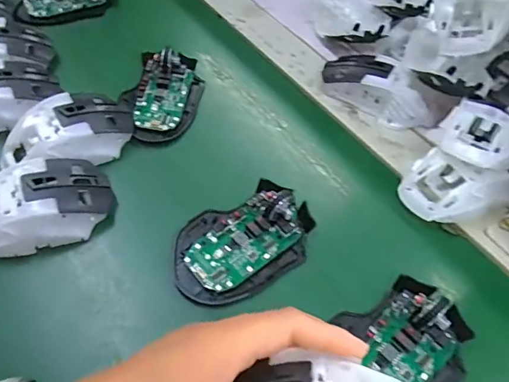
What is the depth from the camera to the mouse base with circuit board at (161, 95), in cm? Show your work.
Edge pixels: (182, 53), (139, 141)
Real size across the line of sight ≈ 9.3 cm
Size in the image = sqrt((182 - 139)^2 + (141 - 53)^2) = 98 px
Focal length ≈ 430 px
Depth = focal length * real size / size in the image = 430 * 9.3 / 98 = 40.8 cm
